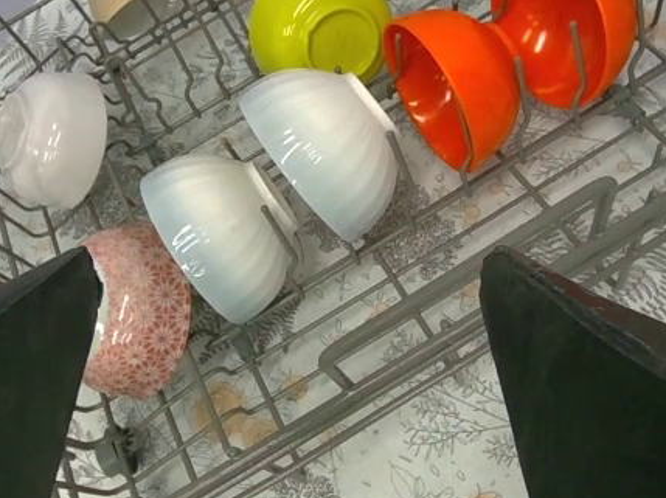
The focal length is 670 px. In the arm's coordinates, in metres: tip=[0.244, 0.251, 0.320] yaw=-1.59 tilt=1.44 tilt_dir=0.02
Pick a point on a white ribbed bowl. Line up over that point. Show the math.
White ribbed bowl: at (208, 191)
Where the gripper would land: (450, 471)
Error right in the image ≈ -0.109 m
Error up in the image ≈ 0.140 m
Image right, in the arm's axes = (cos(yaw), sin(yaw)) = (cos(-1.59), sin(-1.59)) = (-0.019, -1.000)
Image up, in the arm's axes = (-sin(yaw), cos(yaw)) = (1.000, -0.019)
Move = error right × image right + error up × image up = -0.109 × (-0.019, -1.000) + 0.140 × (1.000, -0.019) = (0.142, 0.106) m
Goal = tip + move = (0.244, 0.251) + (0.142, 0.106) = (0.386, 0.357) m
Length of the move = √(0.142² + 0.106²) = 0.177 m
Lined up before the move (within 0.02 m)? 0.177 ≥ 0.02, so no
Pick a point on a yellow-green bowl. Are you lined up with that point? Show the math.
Yellow-green bowl: at (323, 16)
Where the gripper would land: (450, 471)
Error right in the image ≈ -0.039 m
Error up in the image ≈ 0.281 m
Image right, in the arm's axes = (cos(yaw), sin(yaw)) = (cos(-1.59), sin(-1.59)) = (-0.019, -1.000)
Image up, in the arm's axes = (-sin(yaw), cos(yaw)) = (1.000, -0.019)
Move = error right × image right + error up × image up = -0.039 × (-0.019, -1.000) + 0.281 × (1.000, -0.019) = (0.282, 0.034) m
Goal = tip + move = (0.244, 0.251) + (0.282, 0.034) = (0.526, 0.285) m
Length of the move = √(0.282² + 0.034²) = 0.284 m
Lined up (within 0.02 m)? 0.284 ≥ 0.02, so no
